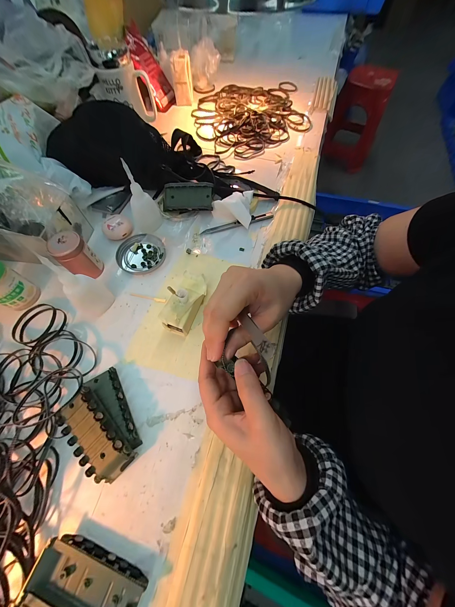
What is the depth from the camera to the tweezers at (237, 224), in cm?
37.8
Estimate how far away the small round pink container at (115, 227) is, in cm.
36.4
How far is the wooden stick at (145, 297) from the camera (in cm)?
31.9
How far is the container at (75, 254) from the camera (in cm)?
31.1
